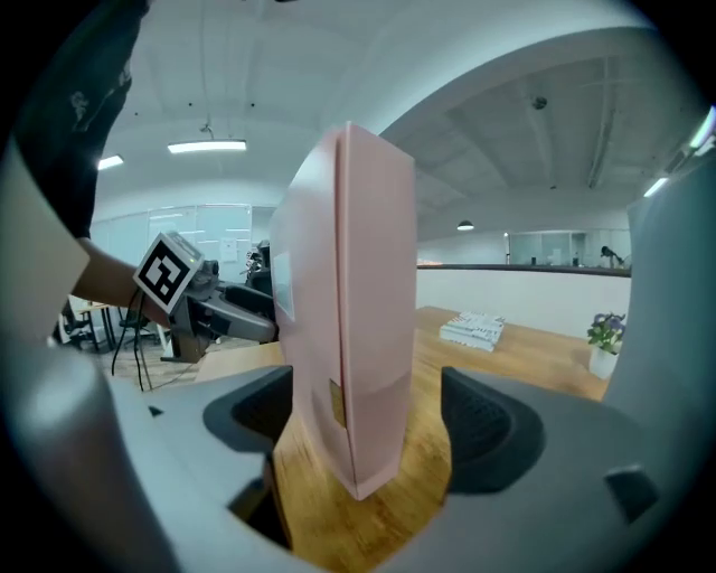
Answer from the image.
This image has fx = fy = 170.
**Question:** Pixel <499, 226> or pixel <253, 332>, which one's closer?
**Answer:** pixel <253, 332>

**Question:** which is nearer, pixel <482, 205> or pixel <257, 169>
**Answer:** pixel <257, 169>

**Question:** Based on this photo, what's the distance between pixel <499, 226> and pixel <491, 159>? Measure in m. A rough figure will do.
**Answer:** about 2.2 metres

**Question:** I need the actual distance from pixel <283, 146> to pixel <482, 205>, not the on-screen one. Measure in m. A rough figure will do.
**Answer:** about 5.8 metres

